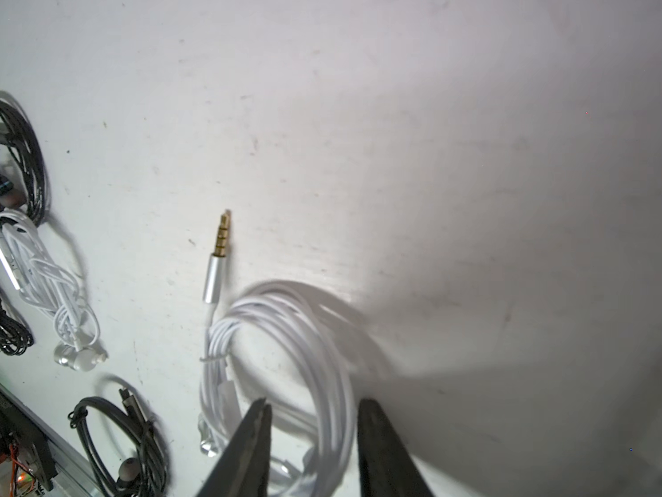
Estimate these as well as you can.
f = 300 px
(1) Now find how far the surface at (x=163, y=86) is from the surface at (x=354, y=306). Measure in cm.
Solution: 9.4 cm
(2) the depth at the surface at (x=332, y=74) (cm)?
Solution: 7.4 cm
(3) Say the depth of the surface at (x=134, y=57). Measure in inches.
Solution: 4.0 in
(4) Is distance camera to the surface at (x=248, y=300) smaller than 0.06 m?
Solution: nope
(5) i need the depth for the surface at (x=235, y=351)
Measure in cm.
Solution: 11.7 cm
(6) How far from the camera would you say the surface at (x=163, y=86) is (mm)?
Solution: 98 mm
